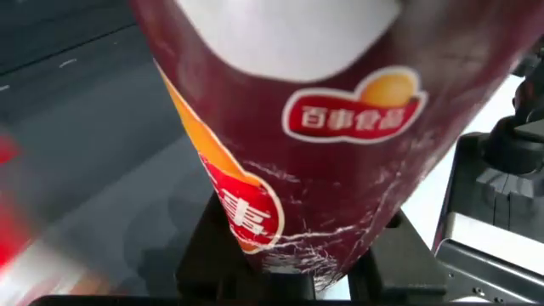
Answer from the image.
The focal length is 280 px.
Quick one: depth of the spot at pixel column 83, row 282? I need it in centimetres.
That's 22.1 centimetres.

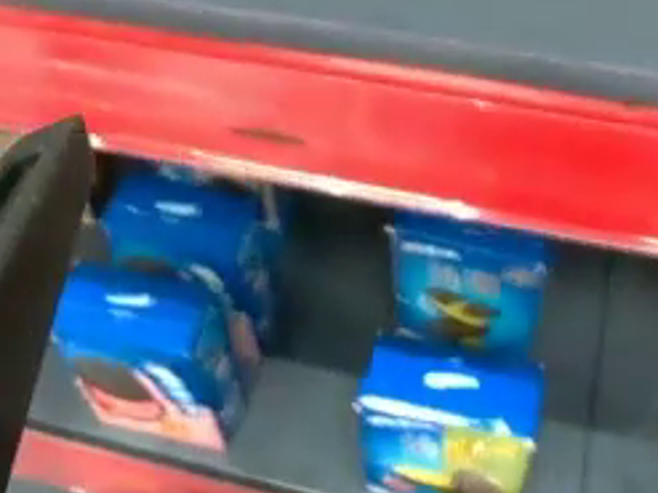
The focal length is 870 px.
Quick one: depth of the spot at pixel column 331, row 83? I need it in centimetres.
That's 24.3 centimetres.

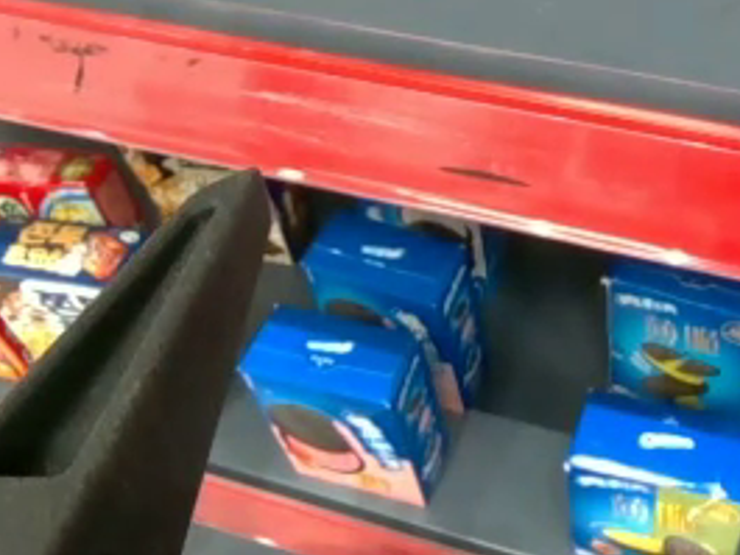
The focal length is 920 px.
Quick one: depth of the spot at pixel column 57, row 285? I need it in centimetres.
That's 60.1 centimetres.

